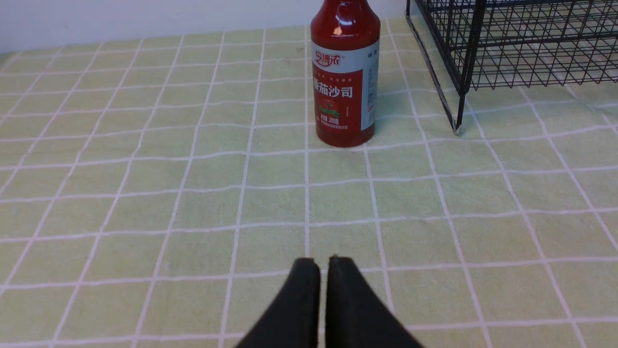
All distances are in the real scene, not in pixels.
1. Compute the norm of the vector from the spot at pixel (588, 270) to the spot at pixel (401, 304). No need to be exact.
11 centimetres
2. how far past the spot at pixel (351, 228) is the spot at pixel (546, 91), depth-wise
No need to be exact.
11 centimetres
3. The spot at pixel (401, 304) is how far from the camera? No need to be exact.
26 centimetres
4. Estimate how far from the lens the spot at pixel (588, 270) is. No need to be exact.
27 centimetres
5. Tell me the distance between the camera and the spot at pixel (614, 333). No need to be exact.
24 centimetres
6. The spot at pixel (189, 53) is how far from the spot at pixel (614, 333)? No need to be exact.
45 centimetres
7. Find the real distance, not the image one, between the spot at pixel (351, 228) and the spot at pixel (382, 28). No need to be exact.
31 centimetres
